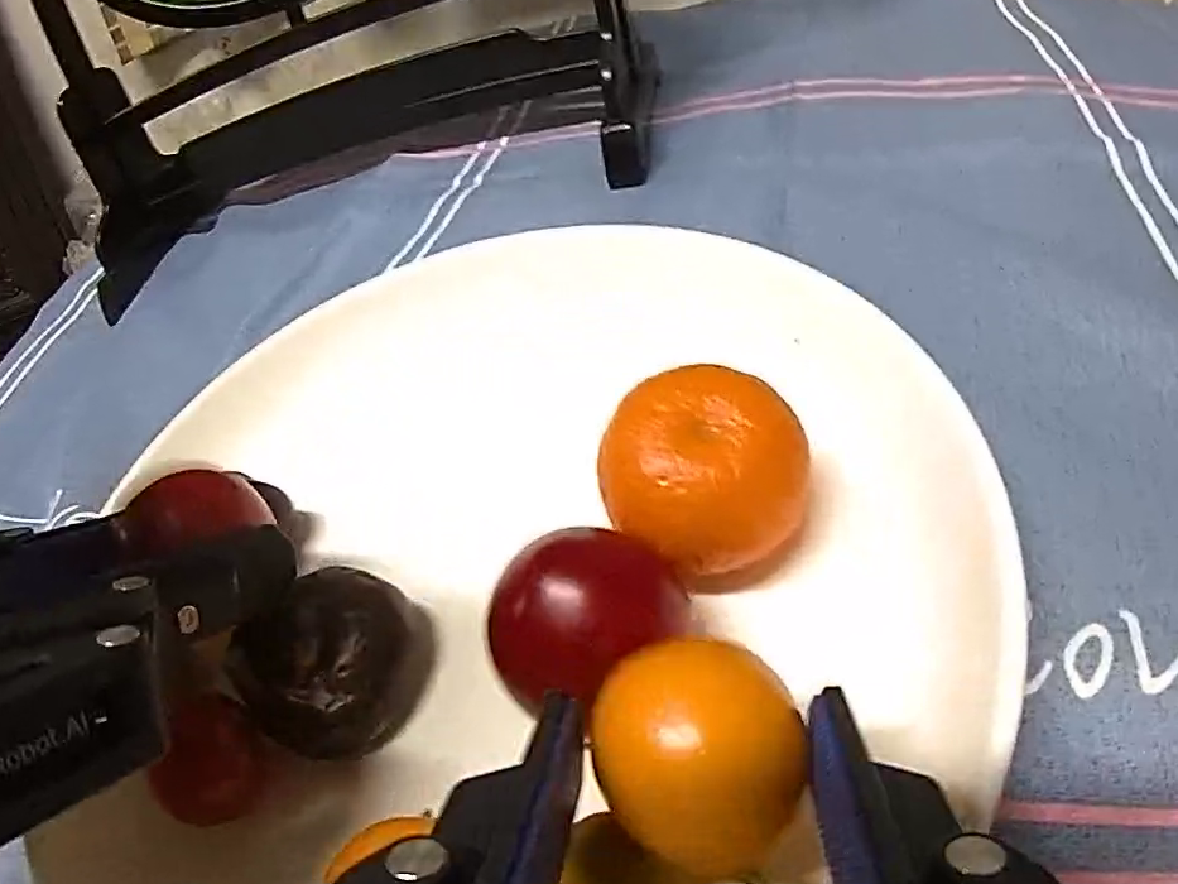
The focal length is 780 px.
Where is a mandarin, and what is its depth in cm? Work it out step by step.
Location: (707, 469)
Endpoints: (621, 402), (799, 540)
Size in pixels = √((799 - 621)² + (540 - 402)²) = 225 px
Real size ≈ 4.8 cm
Depth = focal length × real size / size in pixels = 780 × 4.8 / 225 = 16.6 cm
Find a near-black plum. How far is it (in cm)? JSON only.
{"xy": [326, 664], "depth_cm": 15.3}
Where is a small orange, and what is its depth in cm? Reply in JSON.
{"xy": [698, 752], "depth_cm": 10.3}
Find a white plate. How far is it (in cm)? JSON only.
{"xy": [453, 323], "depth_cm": 23.6}
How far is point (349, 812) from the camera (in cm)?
15.5
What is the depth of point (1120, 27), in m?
0.34
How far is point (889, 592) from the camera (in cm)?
15.7
